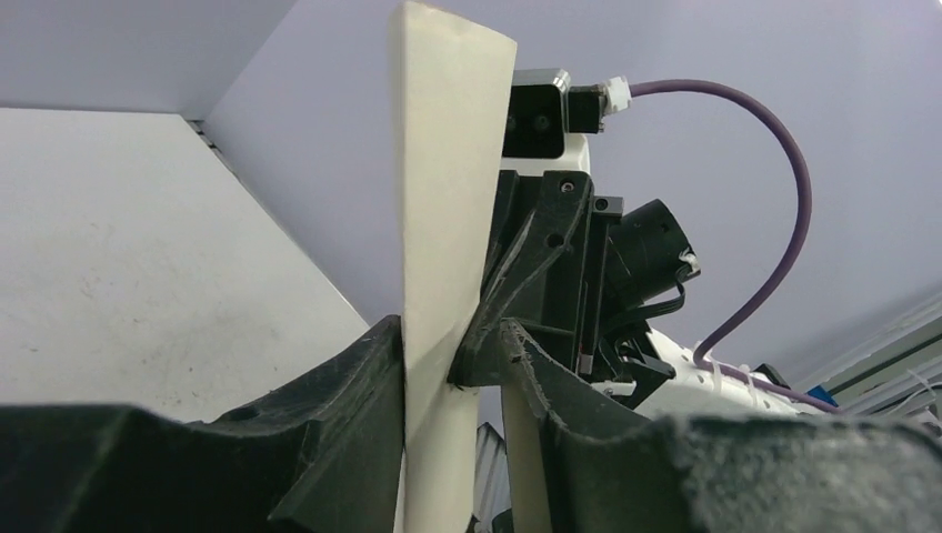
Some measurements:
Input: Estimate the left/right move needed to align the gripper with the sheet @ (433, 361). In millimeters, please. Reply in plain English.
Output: Measured left/right from the fingertips, the sheet @ (433, 361) sits 5 mm left.
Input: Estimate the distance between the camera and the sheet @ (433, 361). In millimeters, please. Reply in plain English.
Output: Looking through the camera, the sheet @ (433, 361) is about 141 mm away.
